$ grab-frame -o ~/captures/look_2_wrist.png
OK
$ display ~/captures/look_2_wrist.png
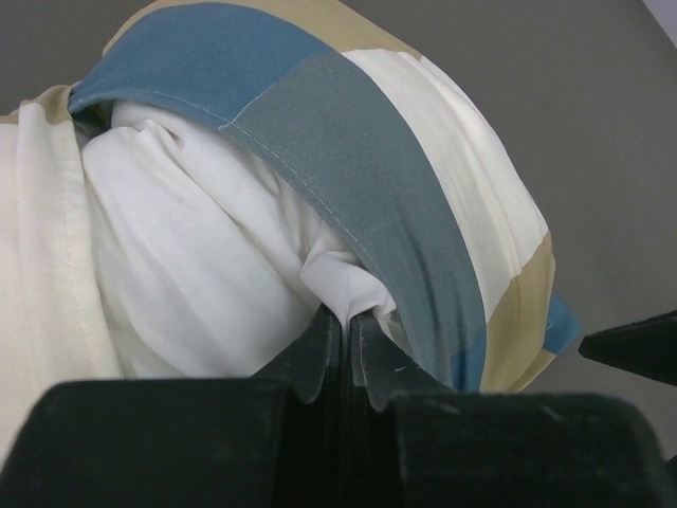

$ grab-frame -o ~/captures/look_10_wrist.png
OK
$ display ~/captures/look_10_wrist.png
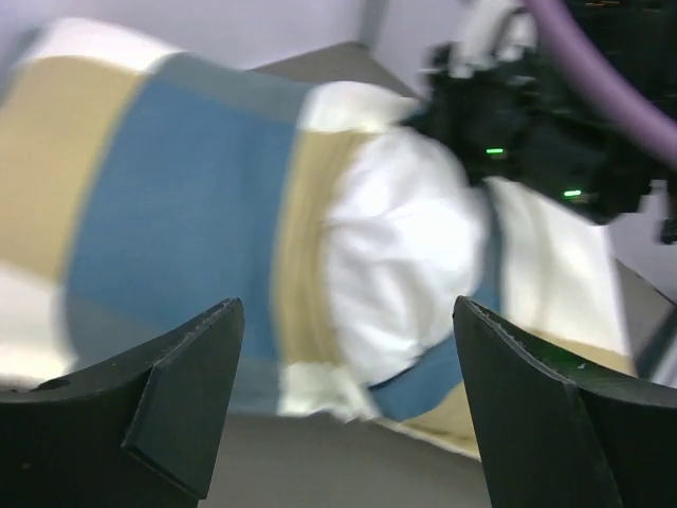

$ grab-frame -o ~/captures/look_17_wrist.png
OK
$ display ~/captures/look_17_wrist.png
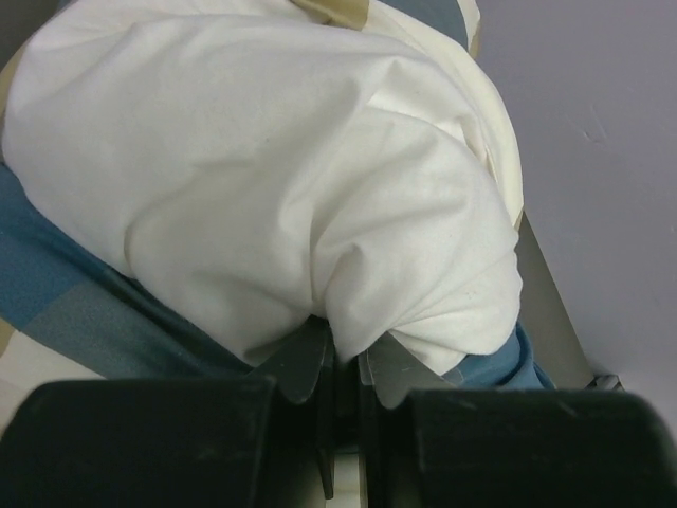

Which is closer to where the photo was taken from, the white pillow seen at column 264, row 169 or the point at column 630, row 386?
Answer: white pillow seen at column 264, row 169
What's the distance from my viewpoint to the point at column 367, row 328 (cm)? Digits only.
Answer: 9.8
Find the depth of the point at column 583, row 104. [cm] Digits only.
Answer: 63.9
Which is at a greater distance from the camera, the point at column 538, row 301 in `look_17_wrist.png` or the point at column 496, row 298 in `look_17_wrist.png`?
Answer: point at column 538, row 301 in `look_17_wrist.png`
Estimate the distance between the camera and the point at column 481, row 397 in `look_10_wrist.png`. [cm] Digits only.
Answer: 11.8
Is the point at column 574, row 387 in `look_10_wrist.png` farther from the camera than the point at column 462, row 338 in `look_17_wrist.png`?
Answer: Nope.
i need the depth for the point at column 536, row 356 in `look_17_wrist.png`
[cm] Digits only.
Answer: 61.2
